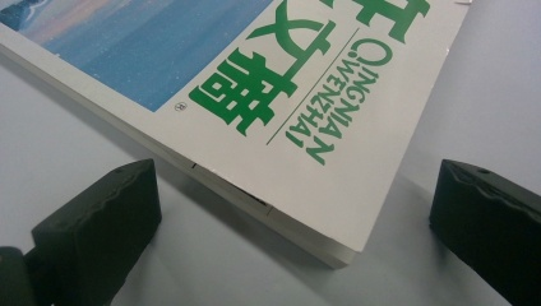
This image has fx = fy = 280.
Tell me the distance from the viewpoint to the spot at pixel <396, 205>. 10 centimetres, roughly.
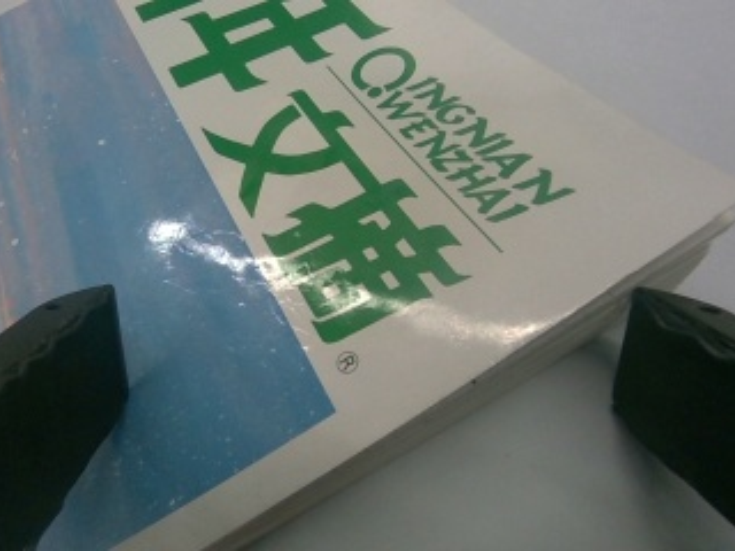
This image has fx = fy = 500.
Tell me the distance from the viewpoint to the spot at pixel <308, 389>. 8 centimetres, roughly.
